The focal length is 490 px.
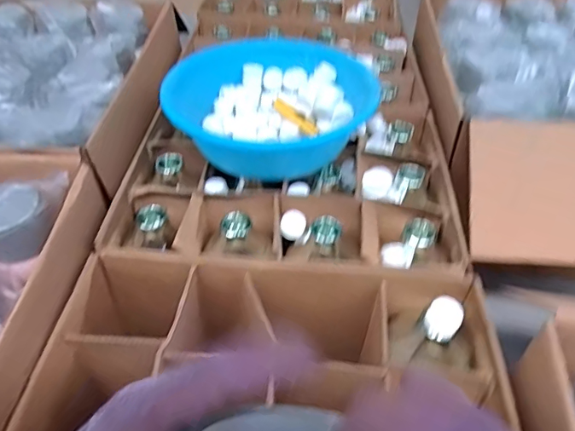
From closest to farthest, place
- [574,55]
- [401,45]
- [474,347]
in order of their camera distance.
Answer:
[474,347]
[574,55]
[401,45]

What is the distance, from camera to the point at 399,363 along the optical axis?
687 millimetres

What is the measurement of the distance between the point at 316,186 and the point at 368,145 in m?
0.178

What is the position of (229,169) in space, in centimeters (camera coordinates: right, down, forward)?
(-10.7, -8.5, 89.1)

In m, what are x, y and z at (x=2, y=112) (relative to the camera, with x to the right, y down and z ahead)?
(-0.551, -0.201, 0.942)

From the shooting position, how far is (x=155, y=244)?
81.5 centimetres

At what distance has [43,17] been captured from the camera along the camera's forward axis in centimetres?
120.8

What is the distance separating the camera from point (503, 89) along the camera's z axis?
979 millimetres

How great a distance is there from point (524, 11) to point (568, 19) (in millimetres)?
112

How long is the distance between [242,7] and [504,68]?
31.24 inches

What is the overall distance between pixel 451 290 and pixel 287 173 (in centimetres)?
34.0

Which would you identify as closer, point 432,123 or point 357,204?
point 357,204

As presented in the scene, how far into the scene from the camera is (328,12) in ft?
4.677

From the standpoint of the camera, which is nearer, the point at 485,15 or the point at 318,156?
the point at 318,156

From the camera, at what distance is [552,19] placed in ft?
4.203

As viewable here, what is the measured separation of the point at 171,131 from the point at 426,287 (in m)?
0.611

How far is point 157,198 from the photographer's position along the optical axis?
0.872 metres

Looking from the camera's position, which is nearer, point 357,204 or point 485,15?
point 357,204

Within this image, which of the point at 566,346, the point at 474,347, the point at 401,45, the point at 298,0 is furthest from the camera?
the point at 298,0

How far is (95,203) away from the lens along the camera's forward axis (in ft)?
2.561

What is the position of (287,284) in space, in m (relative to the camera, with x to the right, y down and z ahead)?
(0.001, 0.096, 0.675)

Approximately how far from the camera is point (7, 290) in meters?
0.661

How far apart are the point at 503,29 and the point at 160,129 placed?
0.813 meters
